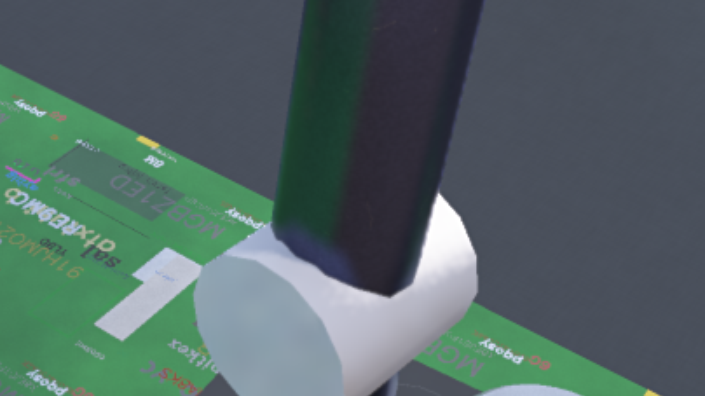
Input: Tell me the distance from the viewpoint to the spot at pixel [414, 341].
A. 0.26 m
B. 0.15 m
C. 0.44 m
D. 0.09 m
Output: C. 0.44 m
Input: Determine the distance from the spot at pixel [287, 84] to the spot at pixel [475, 196].
A. 0.55 m
B. 0.34 m
C. 0.91 m
Output: B. 0.34 m
Input: What's the depth of the spot at pixel [630, 173] in this frame?
A. 0.69 m
B. 1.98 m
C. 3.34 m
D. 1.17 m
Output: B. 1.98 m
Input: Depth estimate for the spot at pixel [475, 196], please.
A. 0.92 m
B. 1.91 m
Output: B. 1.91 m
Input: I'm wondering how far the spot at pixel [281, 32] is from the spot at pixel [414, 341].
A. 1.22 m
B. 1.76 m
C. 2.55 m
Output: B. 1.76 m
Input: What's the camera depth reading for the spot at pixel [287, 84]?
A. 2.06 m
B. 4.28 m
Output: A. 2.06 m
Input: Give the range difference of the spot at pixel [281, 32] relative to the spot at pixel [238, 222].
A. 0.69 m
B. 1.42 m
C. 2.93 m
D. 6.05 m
Output: B. 1.42 m
Input: What depth would a depth sensor at the camera report for the spot at pixel [377, 109]?
A. 0.19 m
B. 0.38 m
Output: B. 0.38 m
